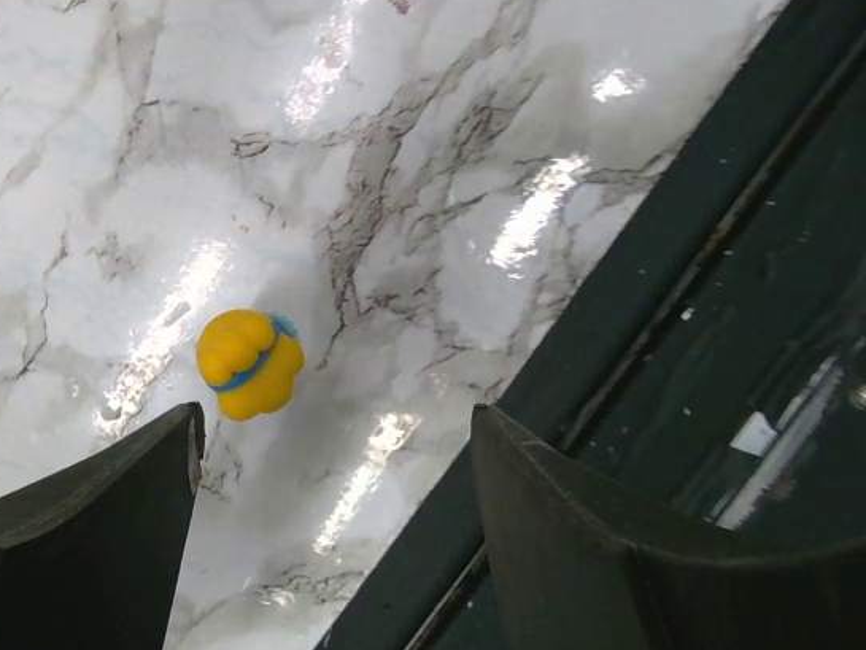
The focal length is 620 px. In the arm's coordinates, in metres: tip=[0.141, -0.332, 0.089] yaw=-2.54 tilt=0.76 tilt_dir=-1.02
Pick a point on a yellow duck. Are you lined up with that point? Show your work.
Yellow duck: pixel (250, 363)
Spot straight below the gripper: (334, 370)
Gap right in the picture ~ -0.023 m
Gap up in the picture ~ 0.010 m
Picture right, in the arm's axes = (cos(yaw), sin(yaw)) = (cos(-2.54), sin(-2.54)) = (-0.824, -0.566)
Picture up, in the arm's axes = (-sin(yaw), cos(yaw)) = (0.566, -0.824)
Move = gap right * picture right + gap up * picture up = -0.023 * (-0.824, -0.566) + 0.010 * (0.566, -0.824) = (0.025, 0.005) m
New position = tip + move = (0.141, -0.332) + (0.025, 0.005) = (0.166, -0.327) m
Length of the move = sqrt(0.025**2 + 0.005**2) = 0.025 m
Lined up (within 0.02 m)? 0.025 >= 0.02, so no
